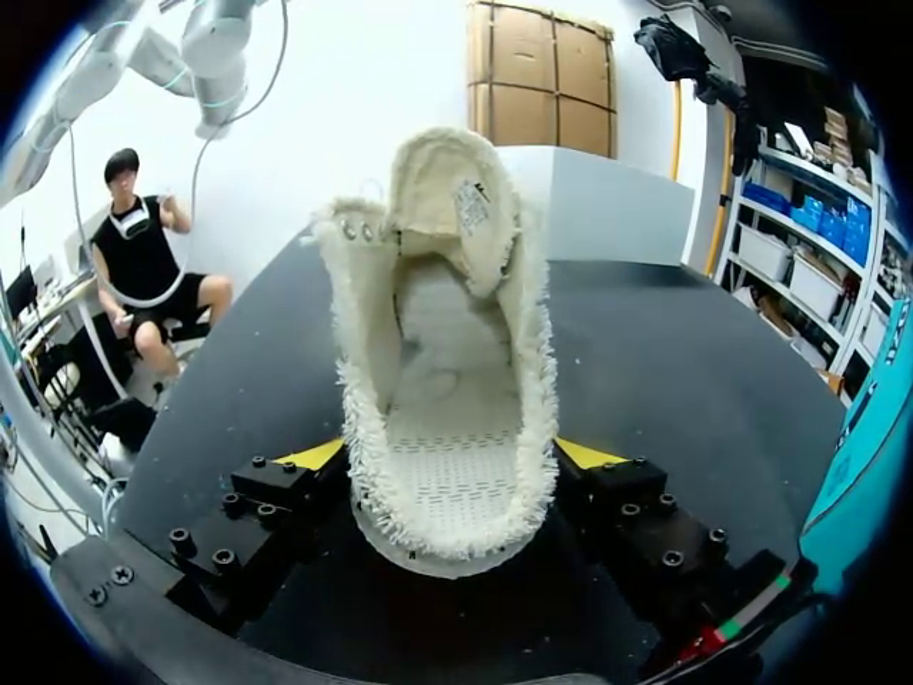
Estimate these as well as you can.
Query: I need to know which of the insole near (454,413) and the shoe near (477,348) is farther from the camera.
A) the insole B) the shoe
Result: B
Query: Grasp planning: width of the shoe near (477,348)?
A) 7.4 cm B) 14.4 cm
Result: A
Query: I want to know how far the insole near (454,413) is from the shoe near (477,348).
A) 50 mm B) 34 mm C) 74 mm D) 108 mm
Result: A
